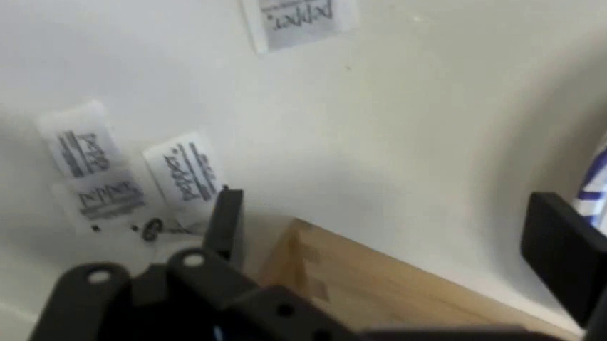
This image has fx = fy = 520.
- distance from camera to the lone packet seen at column 299, row 3 in mm? Digits only.
= 182
- Estimate the extra distance from the camera to the spot at pixel column 449, row 299 compared with the spot at pixel column 145, row 30. Report lengths in mm. Digits only.
= 59
- How much is the distance from the tabletop seen at column 452, row 75 to the lone packet seen at column 299, row 3 in mm? Digits only.
= 66
- What's the range from the camera to the tabletop seen at column 452, row 75 in mm? Digits only.
= 203
- What is the distance between the spot at pixel column 449, row 299 and the wooden tray seen at column 388, row 279, measured point to point in mm? Digits only.
= 35
